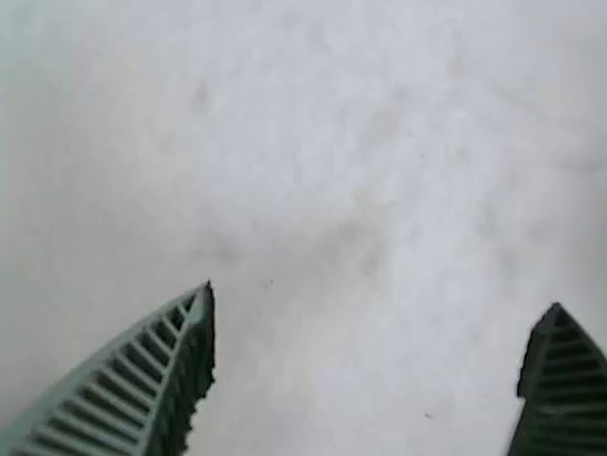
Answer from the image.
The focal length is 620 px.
Along the viewing direction, how far away is the spot at column 311, row 269, in metres? Format: JSON
Answer:
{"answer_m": 0.168}
Measure the straight-line distance from the spot at column 387, row 95 to the spot at column 448, row 127. Measure in metres. Format: JSON
Answer:
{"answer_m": 0.019}
Now find how far the spot at column 343, row 236 is from the spot at column 446, row 101. Measure in metres. Format: JSON
Answer:
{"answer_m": 0.048}
The spot at column 446, row 101 — depth, in metres? Format: JSON
Answer:
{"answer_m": 0.179}
The spot at column 448, row 127 is how far from the camera, in metres? Format: JSON
Answer:
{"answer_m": 0.177}
How far is the spot at column 77, row 328 located from the spot at column 47, row 210, in metres? Format: JSON
Answer:
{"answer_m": 0.035}
